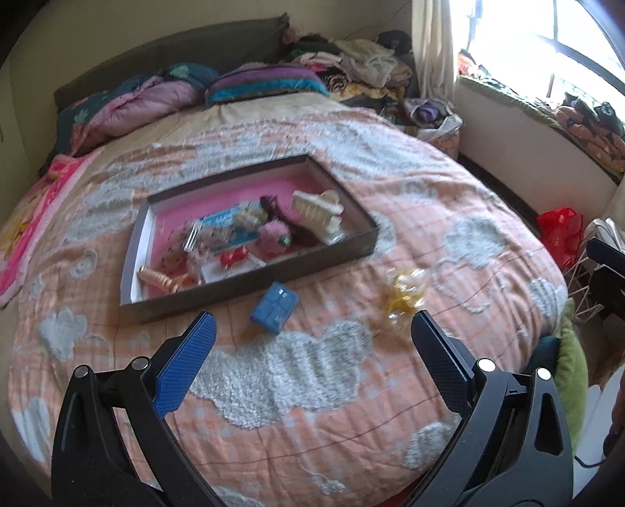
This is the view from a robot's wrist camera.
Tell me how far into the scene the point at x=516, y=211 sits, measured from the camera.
116.4 centimeters
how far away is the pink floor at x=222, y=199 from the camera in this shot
36.9 centimeters
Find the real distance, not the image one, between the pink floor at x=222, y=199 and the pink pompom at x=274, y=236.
16.5 centimeters
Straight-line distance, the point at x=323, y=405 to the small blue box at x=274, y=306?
10.2 centimeters
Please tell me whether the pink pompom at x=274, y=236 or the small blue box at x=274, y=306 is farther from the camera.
the pink pompom
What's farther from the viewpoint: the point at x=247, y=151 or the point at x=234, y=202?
the point at x=247, y=151
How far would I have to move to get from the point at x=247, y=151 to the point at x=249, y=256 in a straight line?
34.9 centimeters
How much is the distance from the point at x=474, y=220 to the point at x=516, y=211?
138.9 centimeters
